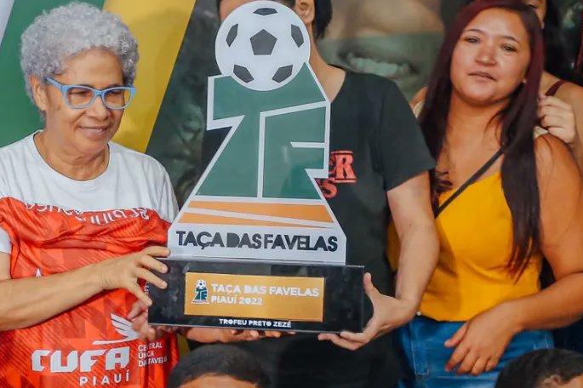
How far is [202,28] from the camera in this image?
11.7 feet

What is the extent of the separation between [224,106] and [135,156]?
0.36 metres

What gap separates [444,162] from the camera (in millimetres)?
2949

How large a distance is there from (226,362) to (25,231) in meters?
0.62

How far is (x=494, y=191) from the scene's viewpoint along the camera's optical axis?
9.42ft

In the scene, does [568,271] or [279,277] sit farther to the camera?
[568,271]

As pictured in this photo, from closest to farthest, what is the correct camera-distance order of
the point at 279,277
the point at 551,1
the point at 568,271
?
the point at 279,277 < the point at 568,271 < the point at 551,1

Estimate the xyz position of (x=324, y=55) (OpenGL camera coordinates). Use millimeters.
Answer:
(107, 459, -3666)

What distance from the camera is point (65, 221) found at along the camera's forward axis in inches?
103

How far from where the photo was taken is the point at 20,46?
320 centimetres

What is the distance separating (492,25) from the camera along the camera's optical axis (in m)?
2.92

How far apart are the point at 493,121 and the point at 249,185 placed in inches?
29.0

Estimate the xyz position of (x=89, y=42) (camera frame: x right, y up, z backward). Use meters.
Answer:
(-0.50, 0.37, -2.64)

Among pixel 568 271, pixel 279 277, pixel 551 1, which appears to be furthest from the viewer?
pixel 551 1

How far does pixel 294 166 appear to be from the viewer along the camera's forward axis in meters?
2.60

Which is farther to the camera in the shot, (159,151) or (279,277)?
(159,151)

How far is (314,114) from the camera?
2621mm

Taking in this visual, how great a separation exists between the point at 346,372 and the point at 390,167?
1.82 ft

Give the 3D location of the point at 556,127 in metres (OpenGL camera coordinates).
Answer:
(0.69, 0.17, -2.98)

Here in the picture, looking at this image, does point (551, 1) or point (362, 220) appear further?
point (551, 1)

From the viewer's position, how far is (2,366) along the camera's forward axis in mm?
2628

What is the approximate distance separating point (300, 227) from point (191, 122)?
1145 millimetres

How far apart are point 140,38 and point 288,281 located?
137cm
